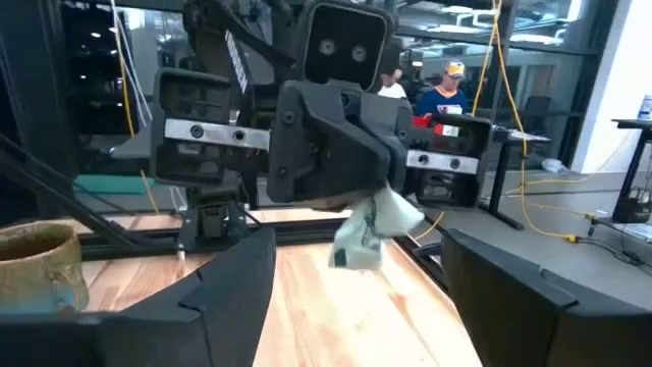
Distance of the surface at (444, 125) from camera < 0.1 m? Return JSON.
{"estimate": false}

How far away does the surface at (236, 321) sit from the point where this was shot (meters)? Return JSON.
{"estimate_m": 0.073}

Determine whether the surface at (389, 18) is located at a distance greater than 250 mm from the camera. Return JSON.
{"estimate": false}

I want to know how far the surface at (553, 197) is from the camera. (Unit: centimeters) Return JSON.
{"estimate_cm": 383.3}

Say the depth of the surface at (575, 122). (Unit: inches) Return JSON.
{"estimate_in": 176.9}

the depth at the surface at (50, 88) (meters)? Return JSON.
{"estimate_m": 2.295}

